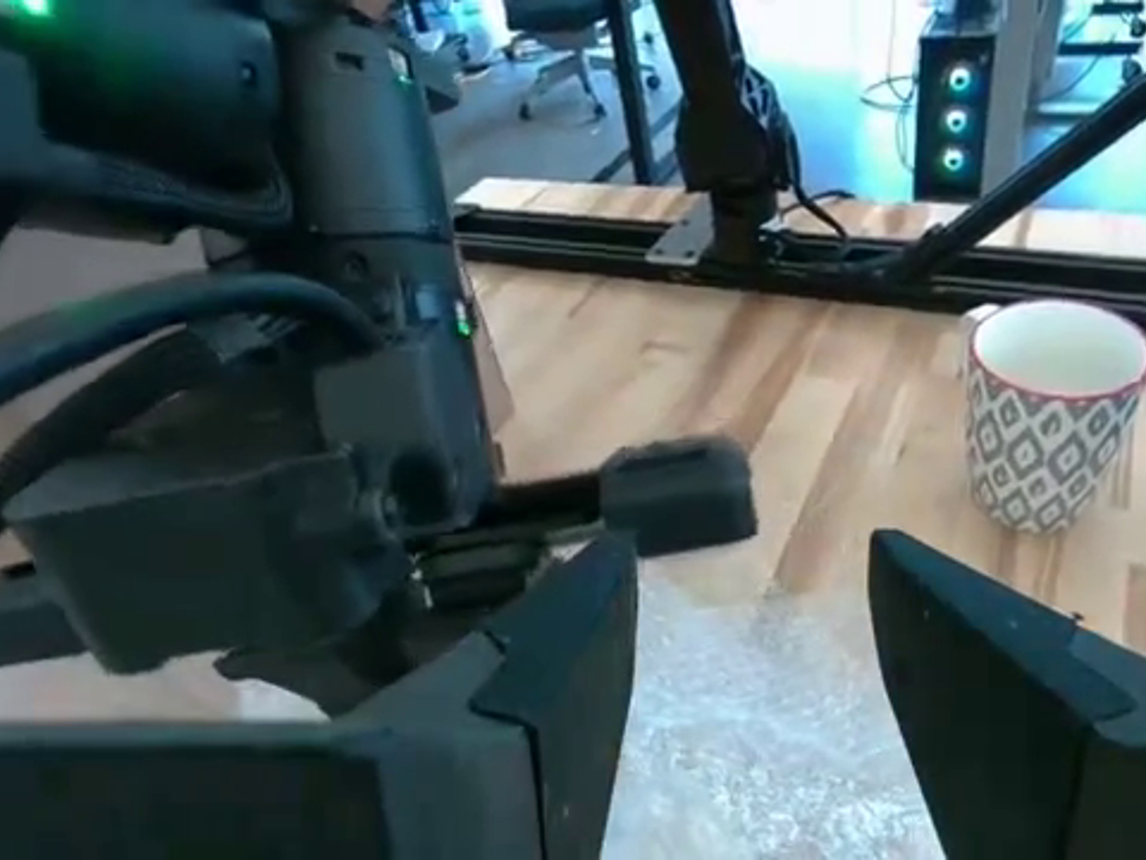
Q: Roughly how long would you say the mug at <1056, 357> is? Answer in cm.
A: approx. 12.3 cm
